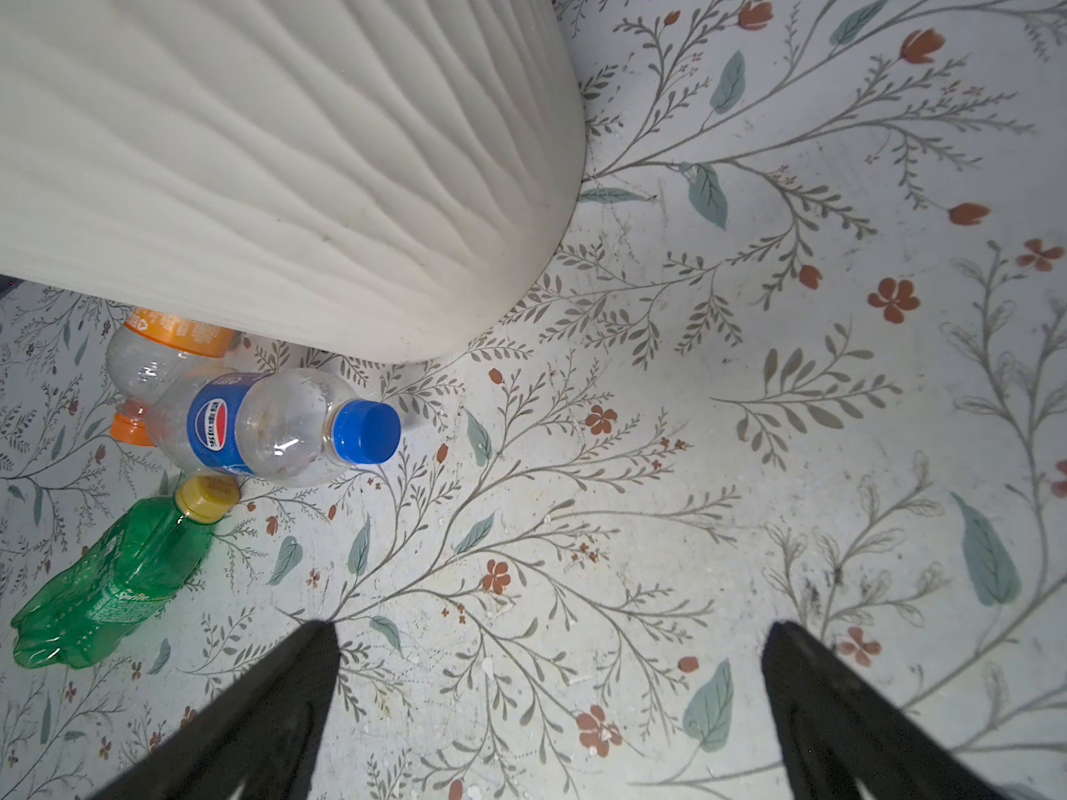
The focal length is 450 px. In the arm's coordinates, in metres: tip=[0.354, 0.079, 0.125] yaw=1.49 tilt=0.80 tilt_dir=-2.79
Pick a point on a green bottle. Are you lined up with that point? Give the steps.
Green bottle: at (92, 604)
Going straight down, the gripper lands at: (650, 576)
Offset right in the image ≈ -0.332 m
Offset up in the image ≈ -0.026 m
Image right, in the arm's axes = (cos(yaw), sin(yaw)) = (cos(1.49), sin(1.49)) = (0.081, 0.997)
Image up, in the arm's axes = (-sin(yaw), cos(yaw)) = (-0.997, 0.081)
Move = offset right × image right + offset up × image up = -0.332 × (0.081, 0.997) + (-0.026) × (-0.997, 0.081) = (-0.001, -0.333) m
New position = tip + move = (0.354, 0.079) + (-0.001, -0.333) = (0.353, -0.254) m
Length of the move = √((-0.001)² + (-0.333)²) = 0.333 m
Lined up (within 0.02 m)? 0.333 ≥ 0.02, so no
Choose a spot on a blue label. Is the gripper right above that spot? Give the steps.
Blue label: at (212, 412)
Going straight down, the gripper lands at: (650, 576)
Offset right in the image ≈ -0.216 m
Offset up in the image ≈ 0.074 m
Image right, in the arm's axes = (cos(yaw), sin(yaw)) = (cos(1.49), sin(1.49)) = (0.081, 0.997)
Image up, in the arm's axes = (-sin(yaw), cos(yaw)) = (-0.997, 0.081)
Move = offset right × image right + offset up × image up = -0.216 × (0.081, 0.997) + 0.074 × (-0.997, 0.081) = (-0.091, -0.209) m
New position = tip + move = (0.354, 0.079) + (-0.091, -0.209) = (0.263, -0.130) m
Length of the move = √((-0.091)² + (-0.209)²) = 0.228 m
Lined up (within 0.02 m)? 0.228 ≥ 0.02, so no
